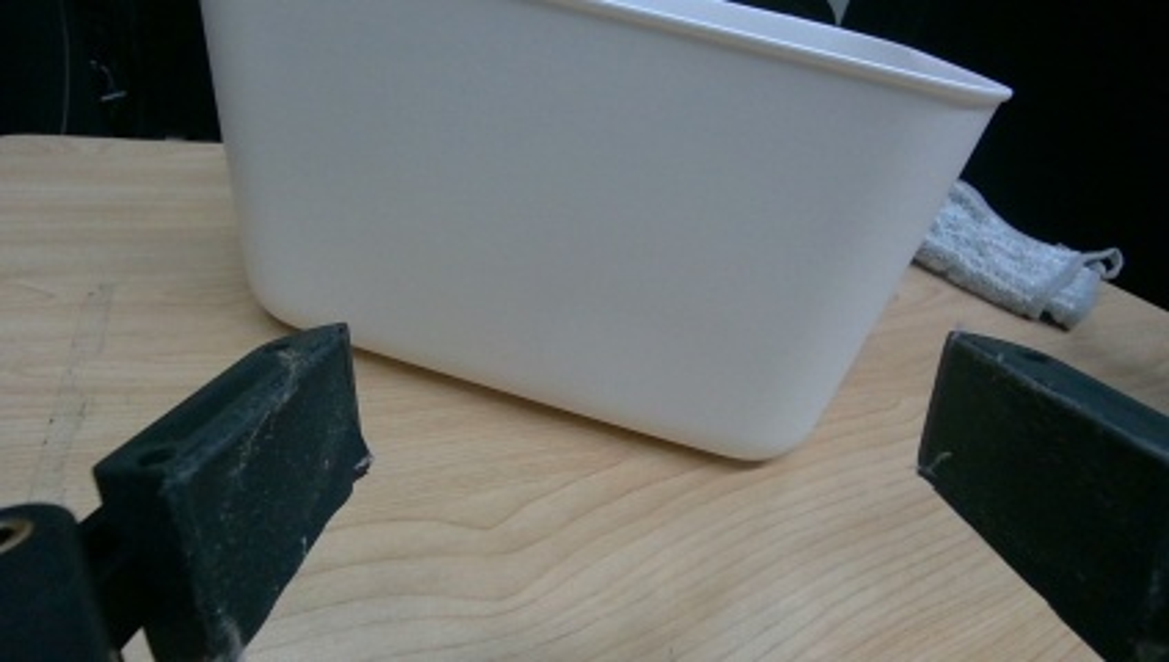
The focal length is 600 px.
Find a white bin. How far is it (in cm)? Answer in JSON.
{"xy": [599, 197], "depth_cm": 18.8}
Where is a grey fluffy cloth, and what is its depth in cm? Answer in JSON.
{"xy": [1032, 277], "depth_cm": 42.7}
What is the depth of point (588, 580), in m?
0.183
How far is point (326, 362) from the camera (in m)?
0.079
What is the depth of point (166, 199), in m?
0.334
